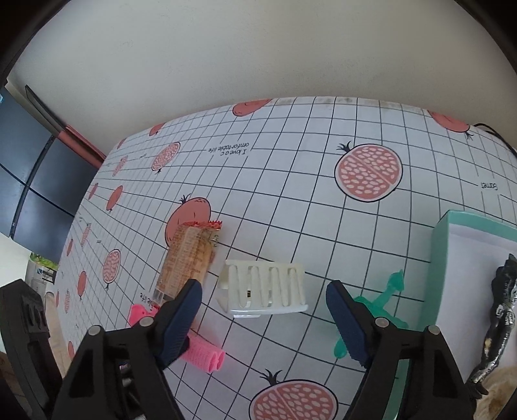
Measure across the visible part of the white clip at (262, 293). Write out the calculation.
True span ~ 3.1 cm
Opposite edges: (262, 261), (262, 315)
Span in the image = 315 - 261 = 54 px
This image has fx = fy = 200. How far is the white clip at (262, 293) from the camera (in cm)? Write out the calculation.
Distance from the camera = focal length * true span / span in the image = 200 * 3.1 / 54 = 11.5 cm
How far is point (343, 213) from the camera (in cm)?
15.0
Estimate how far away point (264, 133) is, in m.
0.23
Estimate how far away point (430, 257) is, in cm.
10.7
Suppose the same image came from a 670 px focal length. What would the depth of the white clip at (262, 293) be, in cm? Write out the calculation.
Distance from the camera = focal length * true span / span in the image = 670 * 3.1 / 54 = 38.5 cm
